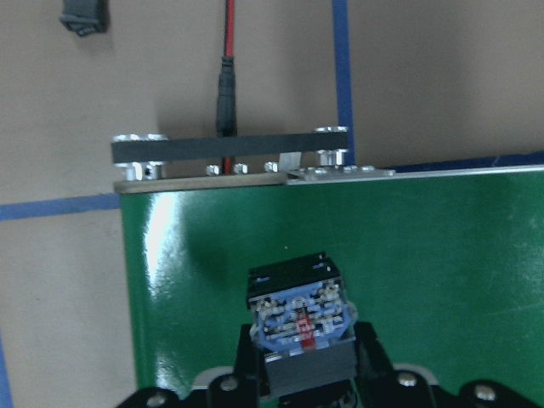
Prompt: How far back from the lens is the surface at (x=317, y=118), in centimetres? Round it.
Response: ~26 centimetres.

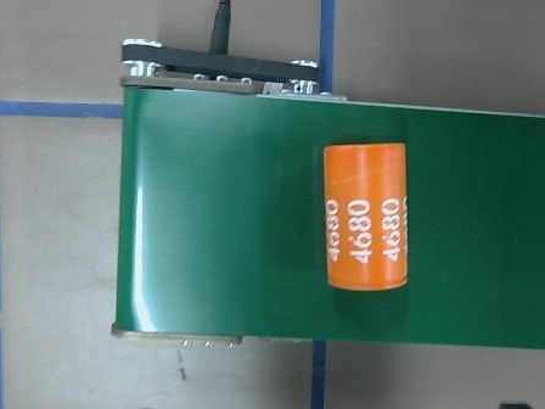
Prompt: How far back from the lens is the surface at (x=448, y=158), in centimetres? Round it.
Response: ~34 centimetres.

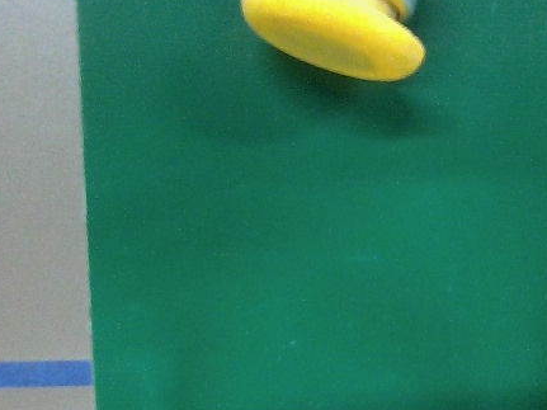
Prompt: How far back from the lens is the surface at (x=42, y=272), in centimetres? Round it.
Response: ~22 centimetres.

